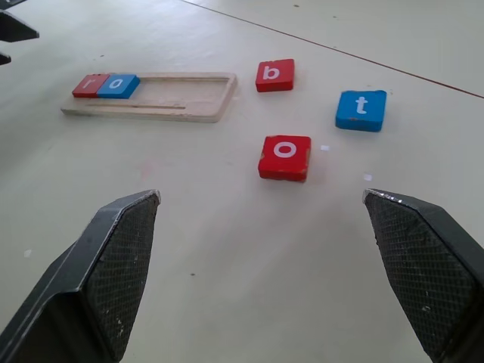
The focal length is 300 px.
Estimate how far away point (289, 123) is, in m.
0.209
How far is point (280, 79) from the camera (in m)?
0.232
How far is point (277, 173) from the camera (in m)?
0.178
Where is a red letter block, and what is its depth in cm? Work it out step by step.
Pixel: (284, 158)
Endpoints: (261, 155), (308, 159)
Apparent size = √((308 - 261)² + (159 - 155)²) = 47 px
Real size ≈ 2.9 cm
Distance from the camera = focal length × real size / apparent size = 300 × 2.9 / 47 = 18.5 cm
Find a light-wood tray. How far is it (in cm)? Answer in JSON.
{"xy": [193, 97], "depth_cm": 25.1}
